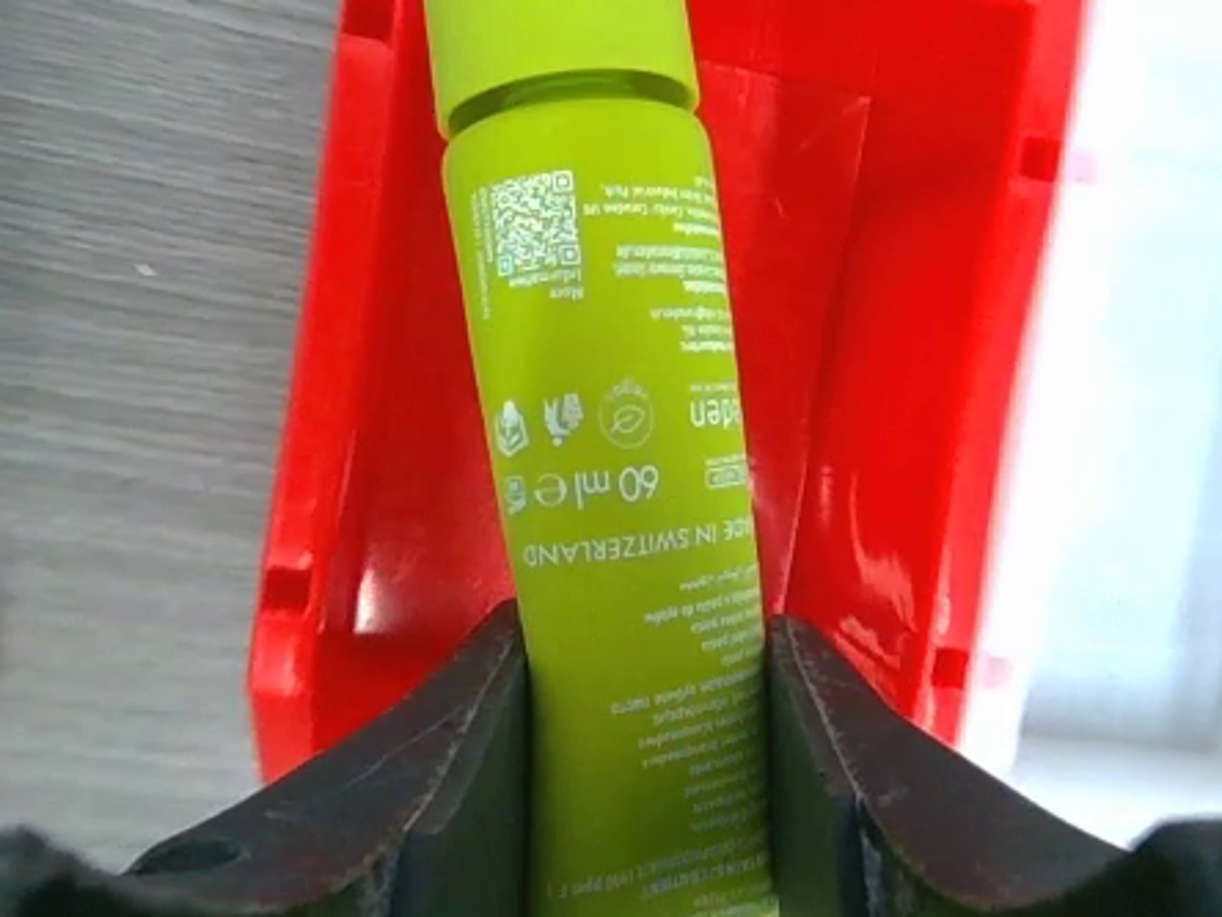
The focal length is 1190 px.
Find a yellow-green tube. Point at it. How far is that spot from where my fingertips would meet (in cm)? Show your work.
Where the fingertips would meet: at (650, 634), depth ≈ 14.9 cm
Yellow-green tube: at (576, 166), depth ≈ 11.6 cm
Ahead = object depth - fingertip depth = 11.6 - 14.9 = -3.3 cm
Right of the fingertips ≈ -0.7 cm
Down from the fingertips ≈ -4.9 cm
Straight-line distance = sqrt(ahead^2 + right^2 + down^2) = sqrt((-3.3)^2 + (-0.7)^2 + (-4.9)^2) = 5.9 cm
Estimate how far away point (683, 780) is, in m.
0.120
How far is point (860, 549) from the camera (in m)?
0.243
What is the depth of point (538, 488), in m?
0.120
